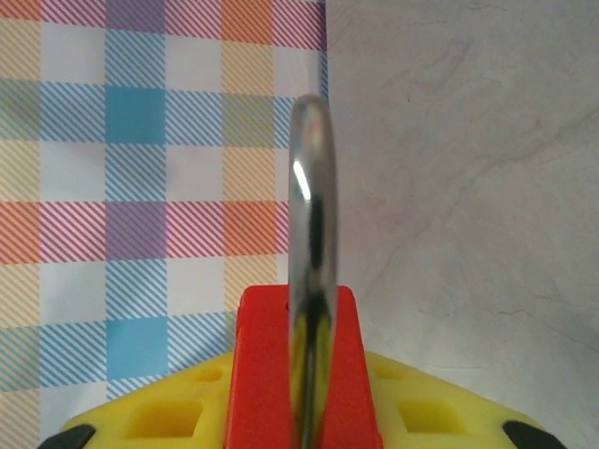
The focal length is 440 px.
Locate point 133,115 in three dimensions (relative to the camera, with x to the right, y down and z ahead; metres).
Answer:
(-0.252, -0.166, 0.657)

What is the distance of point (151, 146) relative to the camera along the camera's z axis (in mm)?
665

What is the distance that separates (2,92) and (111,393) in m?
0.460

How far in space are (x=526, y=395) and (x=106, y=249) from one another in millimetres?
556

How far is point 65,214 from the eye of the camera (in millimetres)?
625

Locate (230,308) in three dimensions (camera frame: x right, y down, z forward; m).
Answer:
(-0.110, 0.133, 0.700)

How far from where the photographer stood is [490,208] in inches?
14.70

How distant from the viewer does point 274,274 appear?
725mm

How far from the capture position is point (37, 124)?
0.614 metres

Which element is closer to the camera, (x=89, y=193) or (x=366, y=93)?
(x=366, y=93)

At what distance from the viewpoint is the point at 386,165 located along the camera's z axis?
1.745ft

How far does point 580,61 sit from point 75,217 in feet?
2.043

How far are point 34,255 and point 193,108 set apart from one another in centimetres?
31.8

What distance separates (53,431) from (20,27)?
0.578 meters

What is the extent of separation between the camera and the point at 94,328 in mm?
636

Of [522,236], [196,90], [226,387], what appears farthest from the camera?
[196,90]

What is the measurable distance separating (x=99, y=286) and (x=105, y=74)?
316mm

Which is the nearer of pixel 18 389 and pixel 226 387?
pixel 226 387

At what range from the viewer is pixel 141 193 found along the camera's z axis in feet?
2.165

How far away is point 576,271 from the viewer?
30.1 centimetres

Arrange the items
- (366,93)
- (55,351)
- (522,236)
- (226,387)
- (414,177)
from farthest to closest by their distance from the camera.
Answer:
(55,351) → (366,93) → (414,177) → (522,236) → (226,387)

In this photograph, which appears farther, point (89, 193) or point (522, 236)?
point (89, 193)

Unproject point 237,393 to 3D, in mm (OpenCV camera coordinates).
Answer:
(-10, 27, 72)
